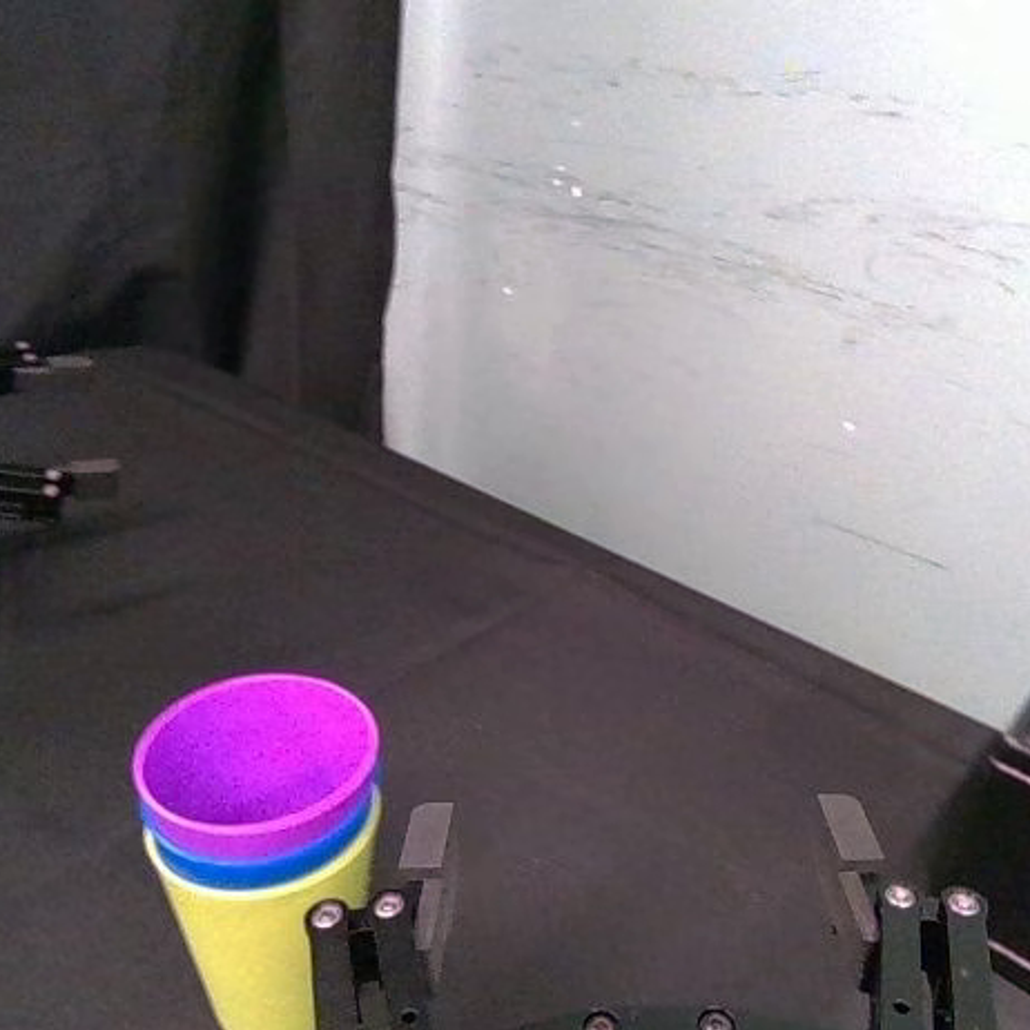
How about the purple cup, does it exceed 90mm across? True or false?
=> false
Looking at this photo, what's the depth of the purple cup in millimetres?
=> around 273mm
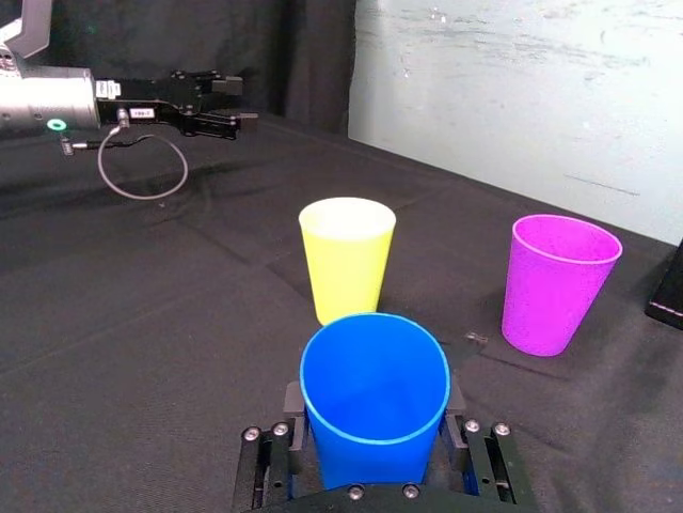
Looking at this photo, what's the depth of the blue cup at pixel (374,373) in millimetres?
=> around 191mm
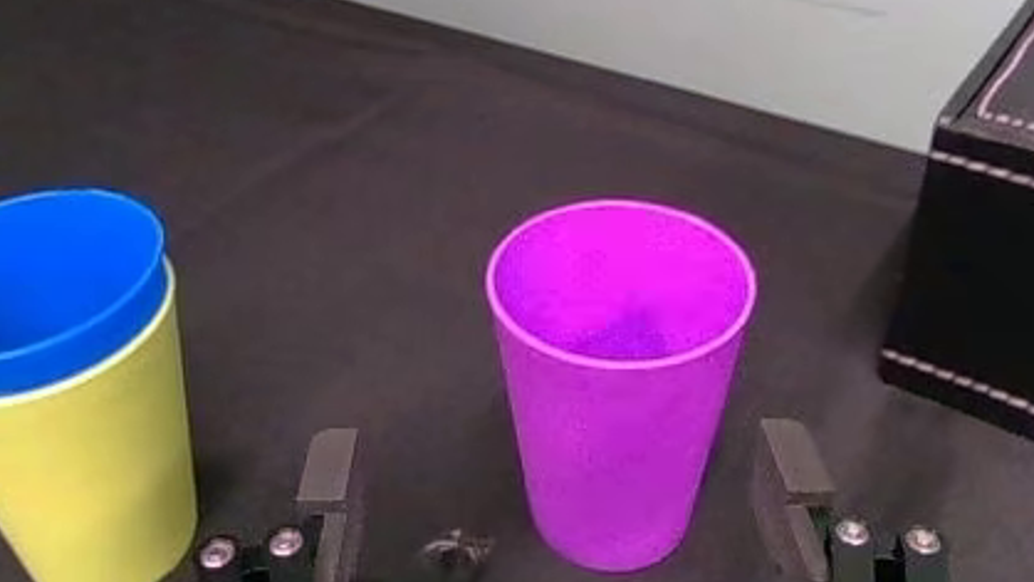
Looking at this photo, what's the depth of the purple cup at pixel (622,303) in millimetres?
=> around 270mm
